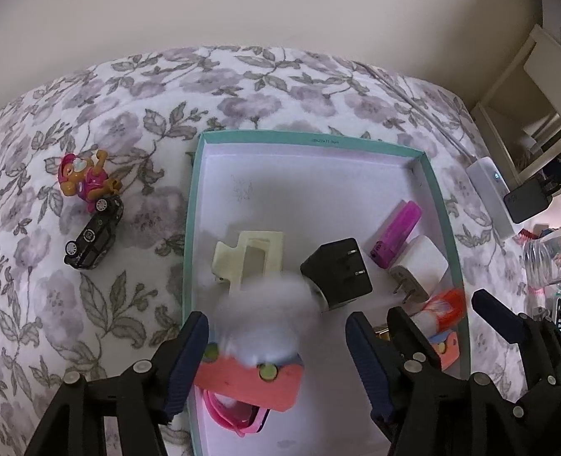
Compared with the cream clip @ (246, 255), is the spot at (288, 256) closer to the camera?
No.
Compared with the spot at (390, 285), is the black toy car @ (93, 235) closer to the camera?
Yes.
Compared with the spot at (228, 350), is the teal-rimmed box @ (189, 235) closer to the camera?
No.
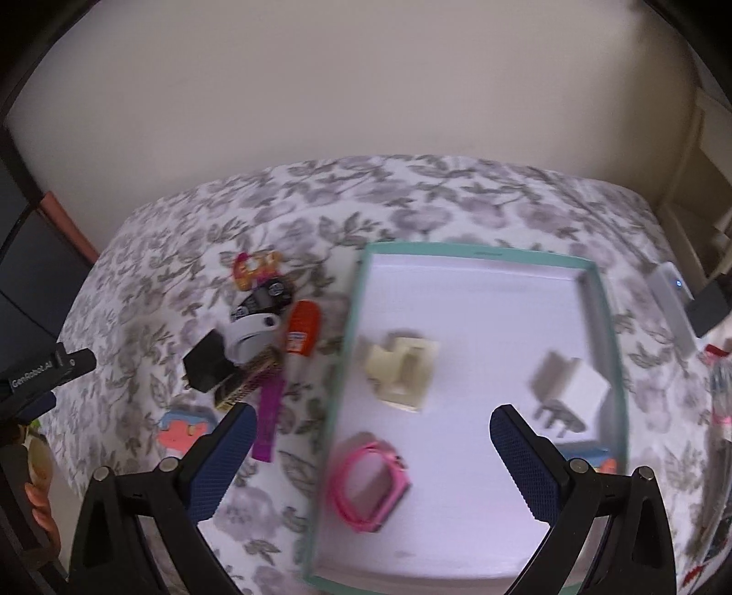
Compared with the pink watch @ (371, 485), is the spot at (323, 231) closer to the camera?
No.
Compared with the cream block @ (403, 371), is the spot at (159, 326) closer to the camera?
No.
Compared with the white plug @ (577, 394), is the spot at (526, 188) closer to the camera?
No.
